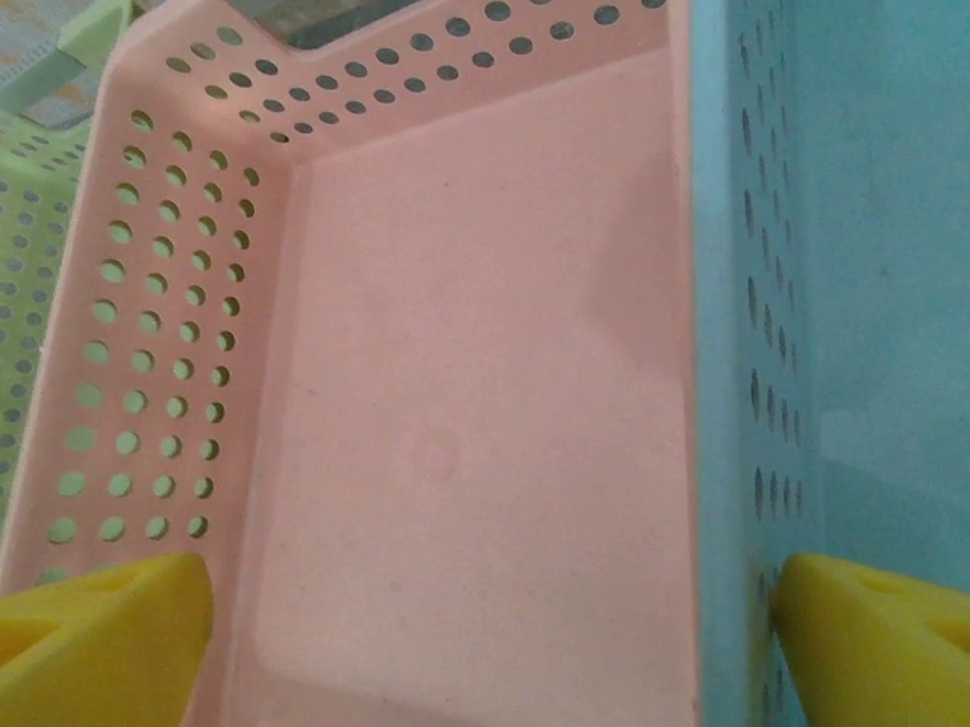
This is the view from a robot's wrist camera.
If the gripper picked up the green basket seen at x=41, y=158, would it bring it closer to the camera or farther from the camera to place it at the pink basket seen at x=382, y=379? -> closer
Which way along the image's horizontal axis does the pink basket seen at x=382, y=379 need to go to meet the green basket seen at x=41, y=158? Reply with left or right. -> left
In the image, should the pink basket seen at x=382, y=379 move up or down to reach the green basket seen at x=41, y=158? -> up
